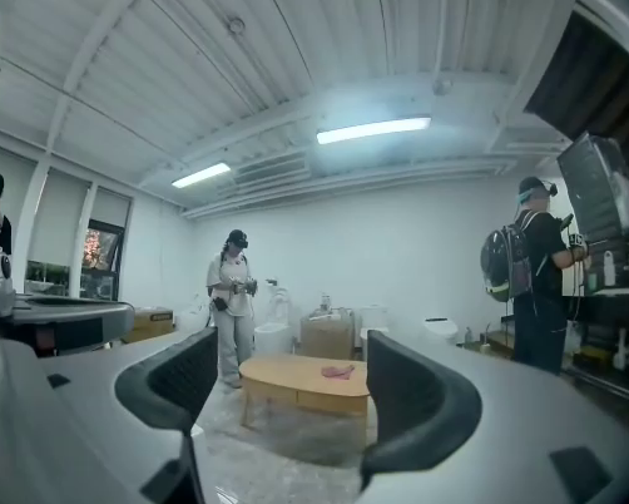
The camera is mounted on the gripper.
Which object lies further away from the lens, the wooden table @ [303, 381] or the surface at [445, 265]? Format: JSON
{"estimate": "surface at [445, 265]"}
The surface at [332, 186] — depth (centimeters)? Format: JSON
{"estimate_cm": 277.9}
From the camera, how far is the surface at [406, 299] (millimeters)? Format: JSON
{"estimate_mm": 2624}
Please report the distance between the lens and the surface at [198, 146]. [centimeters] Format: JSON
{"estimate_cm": 195.2}
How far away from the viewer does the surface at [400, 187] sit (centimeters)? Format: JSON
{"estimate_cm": 285.8}
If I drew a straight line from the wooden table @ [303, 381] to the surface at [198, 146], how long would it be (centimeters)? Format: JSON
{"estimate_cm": 276.6}
